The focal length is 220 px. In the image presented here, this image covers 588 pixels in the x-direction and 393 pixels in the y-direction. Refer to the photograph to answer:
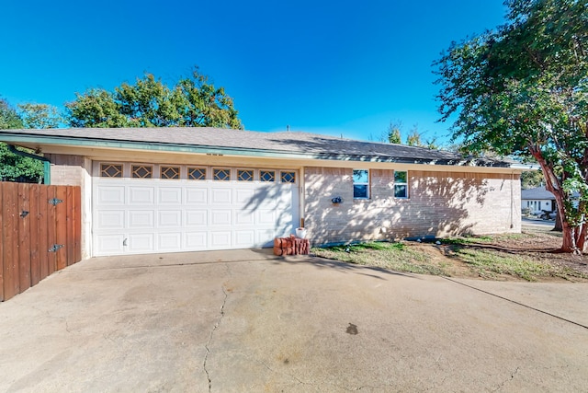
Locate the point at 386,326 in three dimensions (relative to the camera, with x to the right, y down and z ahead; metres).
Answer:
(1.15, 1.61, 2.76)

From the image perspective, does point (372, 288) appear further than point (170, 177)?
No

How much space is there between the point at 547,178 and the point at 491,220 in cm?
338

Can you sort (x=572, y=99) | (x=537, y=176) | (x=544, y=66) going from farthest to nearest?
(x=537, y=176) → (x=544, y=66) → (x=572, y=99)

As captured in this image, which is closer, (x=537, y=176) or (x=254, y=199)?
(x=254, y=199)

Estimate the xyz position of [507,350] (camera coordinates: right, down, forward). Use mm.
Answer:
(2217, 1592, 2311)

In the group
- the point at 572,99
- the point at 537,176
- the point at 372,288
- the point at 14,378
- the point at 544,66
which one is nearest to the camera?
the point at 14,378

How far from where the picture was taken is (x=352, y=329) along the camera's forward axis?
105 inches

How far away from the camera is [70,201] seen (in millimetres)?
4938

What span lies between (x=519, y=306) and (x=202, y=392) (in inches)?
170

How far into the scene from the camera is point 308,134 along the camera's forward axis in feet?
34.2

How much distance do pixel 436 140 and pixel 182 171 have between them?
26.0 meters

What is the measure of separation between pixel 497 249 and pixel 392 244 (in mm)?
2910

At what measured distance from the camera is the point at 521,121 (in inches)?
224

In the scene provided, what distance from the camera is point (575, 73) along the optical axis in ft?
17.7

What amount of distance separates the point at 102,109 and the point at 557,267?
80.0 feet

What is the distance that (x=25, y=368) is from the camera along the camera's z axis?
2006mm

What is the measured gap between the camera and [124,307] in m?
3.17

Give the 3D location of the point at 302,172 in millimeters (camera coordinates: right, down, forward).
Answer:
(280, -767, 7145)

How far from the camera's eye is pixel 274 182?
7.03m

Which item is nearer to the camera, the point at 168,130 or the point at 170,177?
the point at 170,177

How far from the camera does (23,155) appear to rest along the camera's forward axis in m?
4.89

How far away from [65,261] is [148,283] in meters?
2.35
